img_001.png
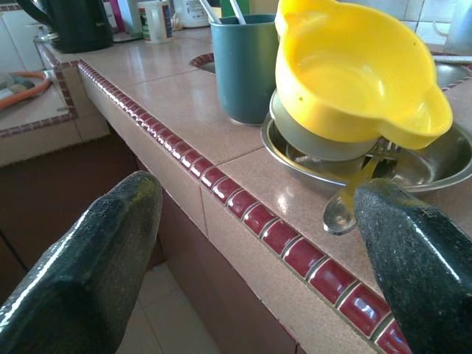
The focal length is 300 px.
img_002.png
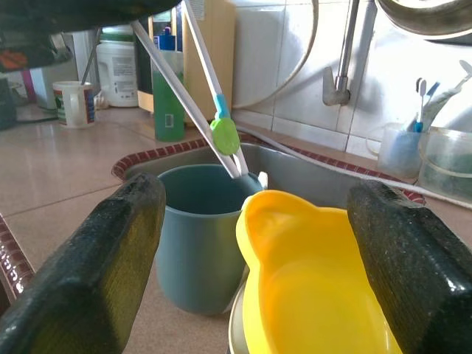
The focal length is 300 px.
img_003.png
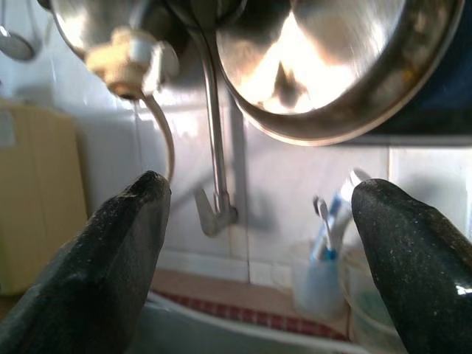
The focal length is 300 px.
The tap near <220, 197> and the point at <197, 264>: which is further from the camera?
The point at <197, 264>
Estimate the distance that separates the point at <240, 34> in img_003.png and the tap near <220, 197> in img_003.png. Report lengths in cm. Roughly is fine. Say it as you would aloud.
Twenty-one centimetres
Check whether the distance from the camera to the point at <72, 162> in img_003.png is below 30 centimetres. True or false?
False
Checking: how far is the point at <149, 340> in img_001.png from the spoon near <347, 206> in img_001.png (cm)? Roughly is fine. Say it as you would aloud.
Ninety-six centimetres
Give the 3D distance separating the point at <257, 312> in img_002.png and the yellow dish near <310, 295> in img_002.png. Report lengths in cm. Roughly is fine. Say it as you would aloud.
Five centimetres
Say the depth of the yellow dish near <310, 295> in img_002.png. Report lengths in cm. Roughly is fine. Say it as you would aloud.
Sixteen centimetres
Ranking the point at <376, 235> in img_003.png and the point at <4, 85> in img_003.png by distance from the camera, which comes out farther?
The point at <4, 85> in img_003.png
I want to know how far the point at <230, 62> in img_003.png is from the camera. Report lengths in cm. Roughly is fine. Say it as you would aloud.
Thirty-six centimetres
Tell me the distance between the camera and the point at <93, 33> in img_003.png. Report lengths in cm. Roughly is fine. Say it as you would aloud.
Thirty-six centimetres
